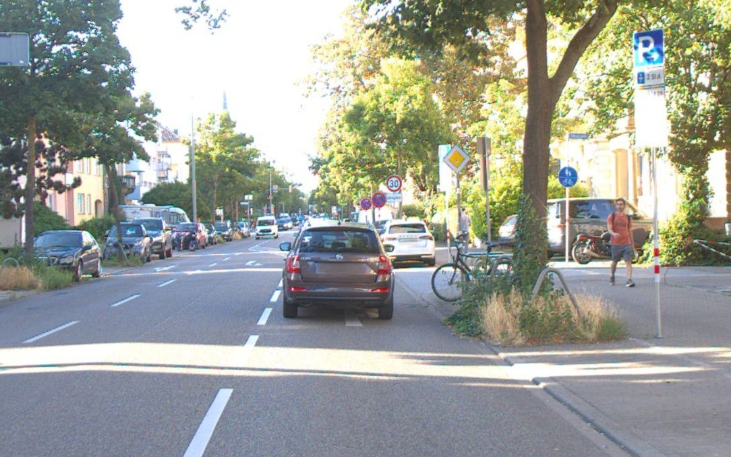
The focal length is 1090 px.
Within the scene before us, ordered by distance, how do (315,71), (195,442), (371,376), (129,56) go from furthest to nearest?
(315,71) > (129,56) > (371,376) > (195,442)

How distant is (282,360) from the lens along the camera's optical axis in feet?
38.8

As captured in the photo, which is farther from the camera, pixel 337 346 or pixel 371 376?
pixel 337 346

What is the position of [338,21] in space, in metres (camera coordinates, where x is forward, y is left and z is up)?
(64.27, 1.62, 11.65)

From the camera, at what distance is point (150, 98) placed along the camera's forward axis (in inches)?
1724

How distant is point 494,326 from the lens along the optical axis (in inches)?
551

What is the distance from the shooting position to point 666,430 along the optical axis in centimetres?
789

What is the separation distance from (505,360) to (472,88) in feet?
161

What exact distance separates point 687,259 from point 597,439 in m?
24.9

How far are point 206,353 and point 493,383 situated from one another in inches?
140

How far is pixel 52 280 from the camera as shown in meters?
27.7

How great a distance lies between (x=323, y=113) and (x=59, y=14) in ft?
126

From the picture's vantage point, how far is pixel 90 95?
28165 mm

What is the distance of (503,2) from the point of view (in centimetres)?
1499

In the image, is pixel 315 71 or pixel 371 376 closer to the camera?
pixel 371 376

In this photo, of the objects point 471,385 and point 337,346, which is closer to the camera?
point 471,385

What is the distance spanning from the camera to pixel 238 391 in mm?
9615

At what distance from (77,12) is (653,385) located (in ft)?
71.3

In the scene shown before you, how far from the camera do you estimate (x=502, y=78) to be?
62.2 m

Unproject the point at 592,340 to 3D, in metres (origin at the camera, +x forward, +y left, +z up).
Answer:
(13.33, -2.77, -1.30)

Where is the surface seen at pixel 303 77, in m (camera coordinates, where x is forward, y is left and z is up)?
(63.73, 3.61, 8.44)

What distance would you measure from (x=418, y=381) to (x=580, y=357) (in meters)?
2.45

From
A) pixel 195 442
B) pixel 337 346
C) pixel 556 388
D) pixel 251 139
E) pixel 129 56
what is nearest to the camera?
pixel 195 442
